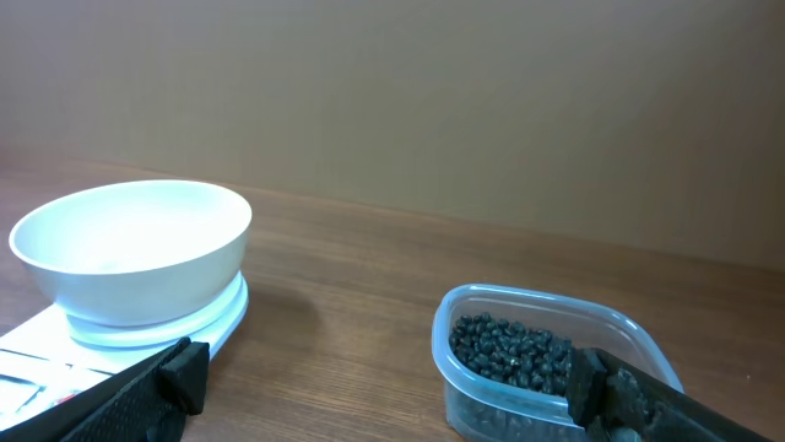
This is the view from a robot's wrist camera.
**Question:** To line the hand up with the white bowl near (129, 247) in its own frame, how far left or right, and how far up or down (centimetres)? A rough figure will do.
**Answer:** The gripper should go 25cm to the left and 11cm down.

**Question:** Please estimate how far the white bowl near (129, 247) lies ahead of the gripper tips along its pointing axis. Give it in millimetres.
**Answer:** Looks like 260mm.

